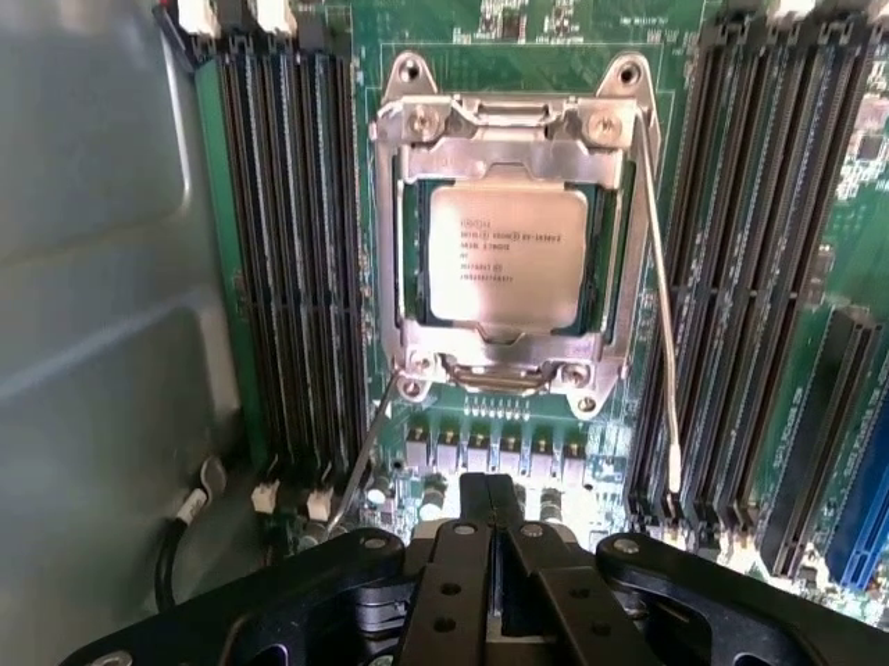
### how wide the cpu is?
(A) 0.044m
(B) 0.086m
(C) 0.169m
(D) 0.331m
(A)

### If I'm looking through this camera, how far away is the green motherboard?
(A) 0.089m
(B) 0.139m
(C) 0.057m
(B)

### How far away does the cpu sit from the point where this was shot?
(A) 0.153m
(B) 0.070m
(A)

